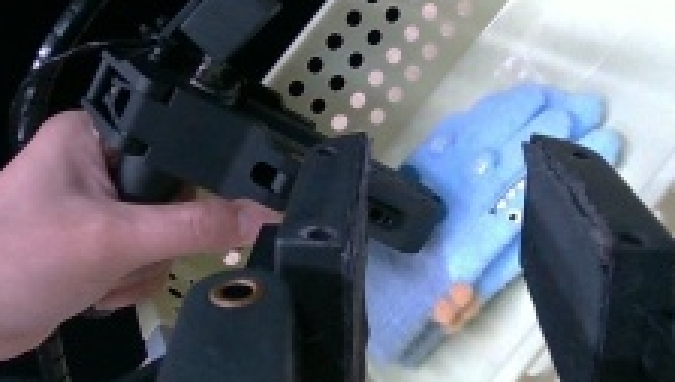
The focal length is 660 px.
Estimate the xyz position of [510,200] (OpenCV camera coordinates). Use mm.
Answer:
(70, 3, 259)

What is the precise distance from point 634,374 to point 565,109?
21.8cm

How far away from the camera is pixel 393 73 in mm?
341

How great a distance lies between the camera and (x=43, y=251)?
0.255 m

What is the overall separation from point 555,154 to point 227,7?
0.527 ft

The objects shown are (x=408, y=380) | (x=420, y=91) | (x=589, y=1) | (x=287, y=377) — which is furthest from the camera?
(x=420, y=91)

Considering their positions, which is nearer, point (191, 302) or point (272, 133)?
point (191, 302)

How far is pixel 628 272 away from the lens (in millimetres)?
71

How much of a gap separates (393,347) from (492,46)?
0.557 feet

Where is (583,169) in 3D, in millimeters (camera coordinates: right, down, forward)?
(34, -3, 90)

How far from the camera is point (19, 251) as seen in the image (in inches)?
9.96

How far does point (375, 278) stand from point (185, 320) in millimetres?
221

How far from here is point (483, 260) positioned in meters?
0.255

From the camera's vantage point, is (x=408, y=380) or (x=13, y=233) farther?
(x=408, y=380)

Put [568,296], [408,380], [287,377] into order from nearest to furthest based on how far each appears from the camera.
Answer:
[287,377] → [568,296] → [408,380]

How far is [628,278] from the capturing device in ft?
0.233

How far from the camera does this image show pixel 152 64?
237 millimetres

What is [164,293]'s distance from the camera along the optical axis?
0.312 metres

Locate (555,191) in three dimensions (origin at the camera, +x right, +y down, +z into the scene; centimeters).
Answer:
(3.0, 0.0, 8.9)

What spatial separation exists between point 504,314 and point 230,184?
0.120 metres

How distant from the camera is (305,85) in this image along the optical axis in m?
0.325

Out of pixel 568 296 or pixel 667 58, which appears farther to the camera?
pixel 667 58

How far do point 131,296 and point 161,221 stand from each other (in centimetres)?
5.4
